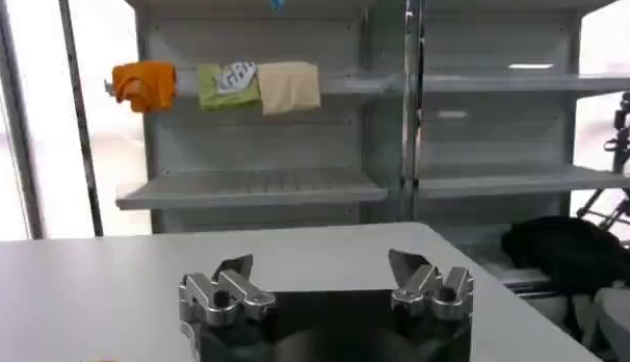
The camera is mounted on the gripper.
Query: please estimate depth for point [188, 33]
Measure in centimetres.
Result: Somewhere near 142.8 cm.
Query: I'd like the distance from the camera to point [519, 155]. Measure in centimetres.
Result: The camera is 160.1 cm from point [519, 155].
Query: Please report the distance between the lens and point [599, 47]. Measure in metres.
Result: 1.542 m from the camera.
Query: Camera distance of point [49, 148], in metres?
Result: Somewhere near 1.655 m.
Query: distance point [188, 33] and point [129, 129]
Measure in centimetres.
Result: Just about 54.9 cm.
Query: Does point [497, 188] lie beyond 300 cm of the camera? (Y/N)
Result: N
